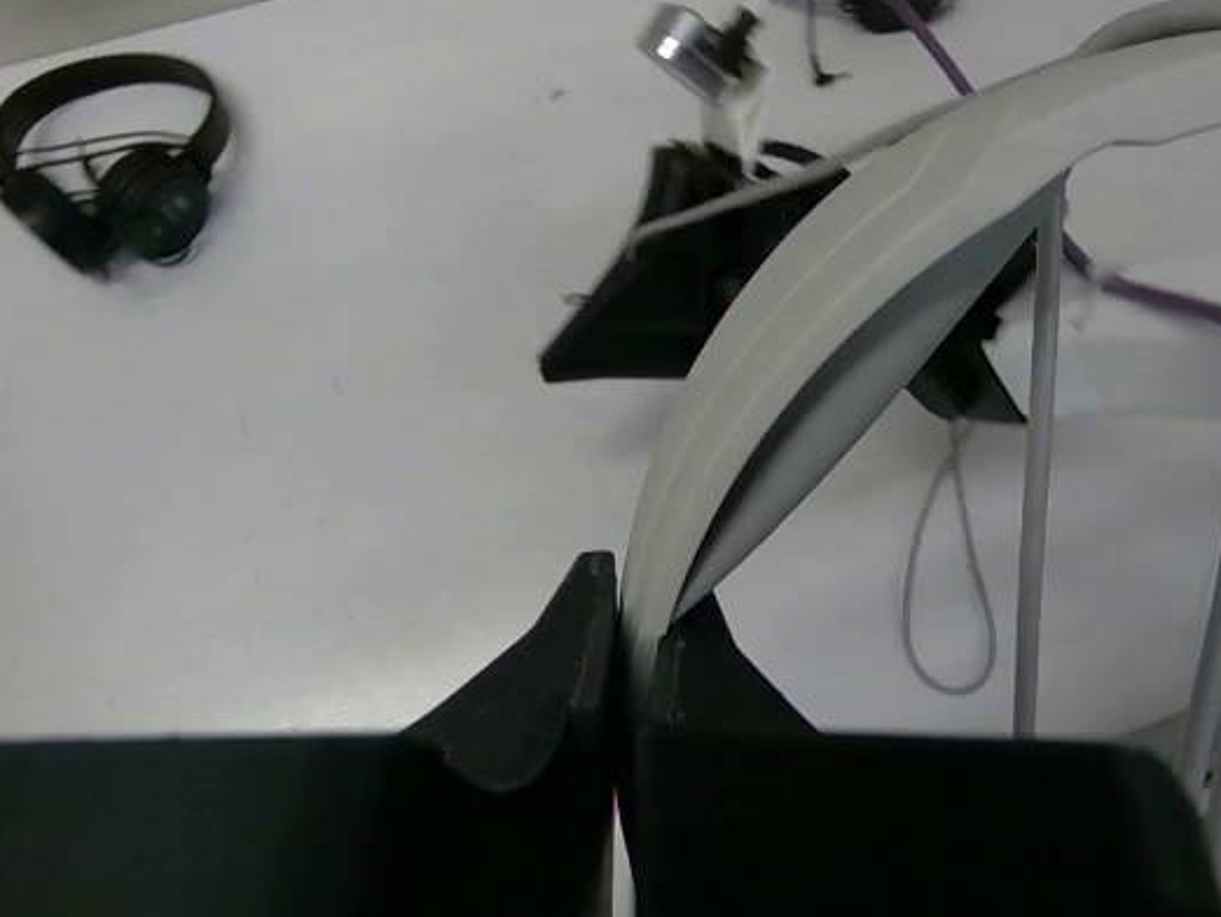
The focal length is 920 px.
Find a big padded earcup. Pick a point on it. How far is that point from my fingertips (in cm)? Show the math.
Where the fingertips would meet: at (647, 582), depth ~ 14.9 cm
Big padded earcup: at (153, 200), depth ~ 57.9 cm
Forward = object depth - fingertip depth = 57.9 - 14.9 = 43.0 cm
Right of the fingertips ~ -33.3 cm
Down from the fingertips ~ -19.4 cm
Straight-line distance = sqrt(forward**2 + right**2 + down**2) = sqrt(43.0**2 + (-33.3)**2 + (-19.4)**2) = 57.7 cm
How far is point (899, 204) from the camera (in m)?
0.10
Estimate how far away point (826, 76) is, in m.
0.68
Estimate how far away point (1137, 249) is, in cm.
65.8
